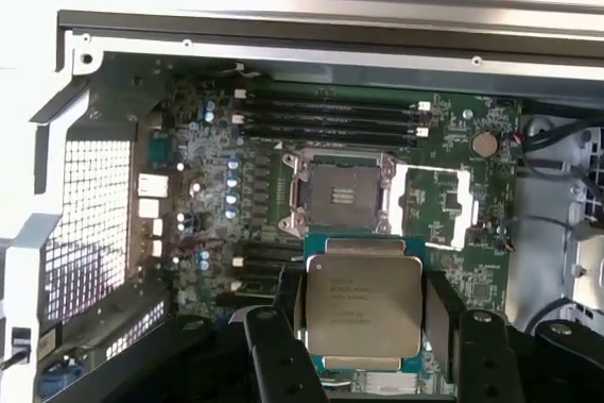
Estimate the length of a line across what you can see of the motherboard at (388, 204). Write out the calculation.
Real span ≈ 28.3 cm
Edge pixels: (173, 190), (511, 213)
Apparent span = √((511 − 173)² + (213 − 190)²) = 339 px
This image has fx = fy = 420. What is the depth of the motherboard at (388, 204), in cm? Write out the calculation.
Distance from the camera = focal length × real span ÷ apparent span = 420 × 28.3 ÷ 339 = 35.1 cm
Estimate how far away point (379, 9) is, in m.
0.366
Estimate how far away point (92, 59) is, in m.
0.205
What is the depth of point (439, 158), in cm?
35.0
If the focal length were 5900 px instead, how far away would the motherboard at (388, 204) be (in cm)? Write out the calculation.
Distance from the camera = focal length × real span ÷ apparent span = 5900 × 28.3 ÷ 339 = 492.5 cm
